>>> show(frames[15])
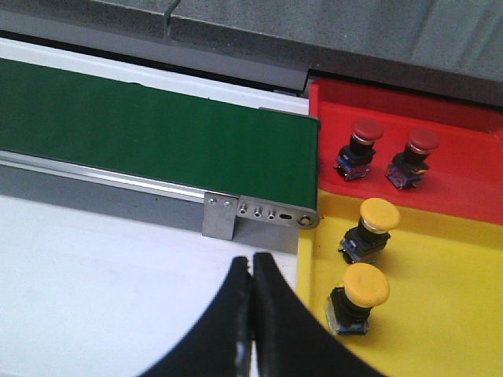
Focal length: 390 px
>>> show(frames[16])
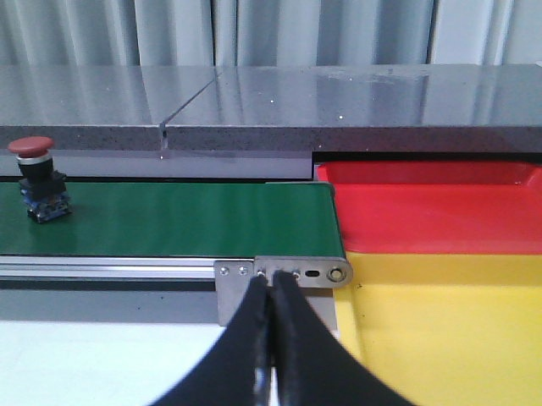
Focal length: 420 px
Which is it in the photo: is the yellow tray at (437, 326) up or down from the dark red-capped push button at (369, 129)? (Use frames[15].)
Down
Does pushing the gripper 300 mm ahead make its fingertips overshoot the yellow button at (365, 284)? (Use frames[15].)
Yes
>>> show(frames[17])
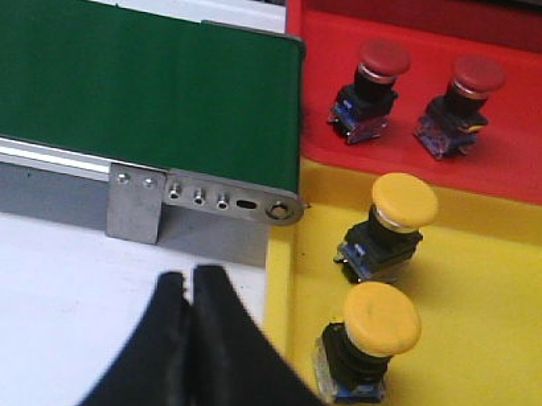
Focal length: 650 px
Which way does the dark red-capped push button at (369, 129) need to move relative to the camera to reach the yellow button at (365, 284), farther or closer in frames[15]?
Closer
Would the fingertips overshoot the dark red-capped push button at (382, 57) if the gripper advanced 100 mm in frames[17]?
No
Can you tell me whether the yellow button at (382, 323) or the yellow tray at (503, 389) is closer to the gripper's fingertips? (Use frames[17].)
The yellow button
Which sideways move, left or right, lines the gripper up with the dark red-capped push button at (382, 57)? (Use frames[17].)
Right
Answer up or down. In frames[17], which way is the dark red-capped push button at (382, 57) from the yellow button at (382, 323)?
Up
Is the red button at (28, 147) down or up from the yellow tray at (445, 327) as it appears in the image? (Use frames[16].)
Up
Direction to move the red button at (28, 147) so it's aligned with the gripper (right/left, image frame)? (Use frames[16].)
Right
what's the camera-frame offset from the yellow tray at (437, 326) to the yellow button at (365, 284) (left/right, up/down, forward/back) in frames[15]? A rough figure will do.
87 mm to the left, 57 mm up, 63 mm back
